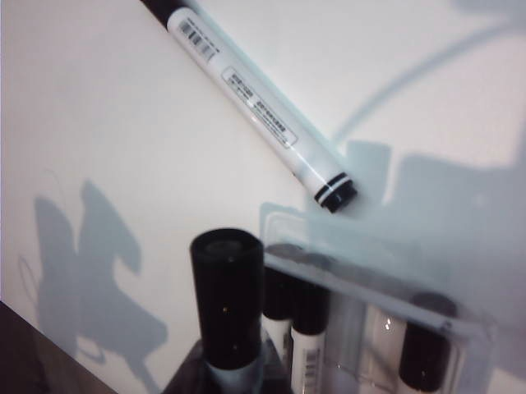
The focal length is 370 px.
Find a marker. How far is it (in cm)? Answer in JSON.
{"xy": [311, 163], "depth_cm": 13.4}
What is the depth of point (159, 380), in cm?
27.4
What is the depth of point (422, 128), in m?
0.121
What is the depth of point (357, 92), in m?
0.131
